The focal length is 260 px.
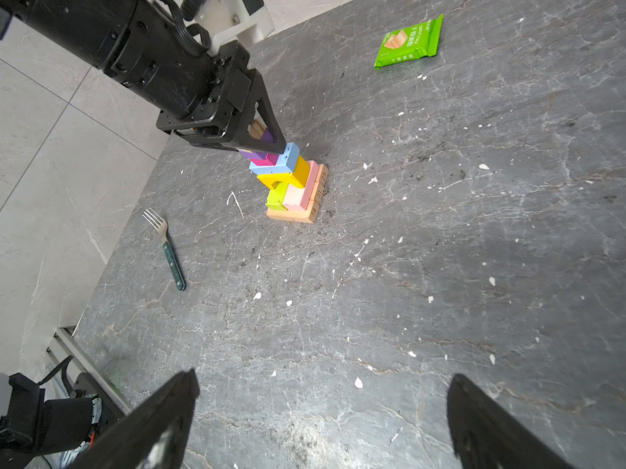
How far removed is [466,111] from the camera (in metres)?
0.277

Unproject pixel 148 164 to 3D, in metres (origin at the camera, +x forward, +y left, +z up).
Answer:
(0.734, 0.450, 0.180)

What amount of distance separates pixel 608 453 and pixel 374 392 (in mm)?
146

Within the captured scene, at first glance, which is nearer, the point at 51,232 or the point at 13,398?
the point at 13,398

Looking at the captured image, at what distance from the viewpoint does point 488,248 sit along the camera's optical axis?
0.221 m

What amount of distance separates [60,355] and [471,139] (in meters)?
0.822

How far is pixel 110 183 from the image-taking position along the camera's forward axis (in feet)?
2.208

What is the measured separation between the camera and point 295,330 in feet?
0.959

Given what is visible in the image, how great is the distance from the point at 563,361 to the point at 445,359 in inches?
2.96

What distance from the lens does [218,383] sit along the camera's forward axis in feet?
1.056

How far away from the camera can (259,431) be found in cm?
27.2

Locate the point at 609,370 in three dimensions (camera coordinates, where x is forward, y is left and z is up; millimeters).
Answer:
(162, -191, -82)

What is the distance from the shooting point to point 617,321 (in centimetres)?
16.7

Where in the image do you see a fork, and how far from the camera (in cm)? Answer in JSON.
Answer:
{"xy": [167, 247], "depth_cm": 47.8}

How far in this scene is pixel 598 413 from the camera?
0.519 ft

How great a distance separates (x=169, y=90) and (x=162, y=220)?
0.397 m

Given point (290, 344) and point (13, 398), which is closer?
point (290, 344)

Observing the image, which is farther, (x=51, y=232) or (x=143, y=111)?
(x=143, y=111)
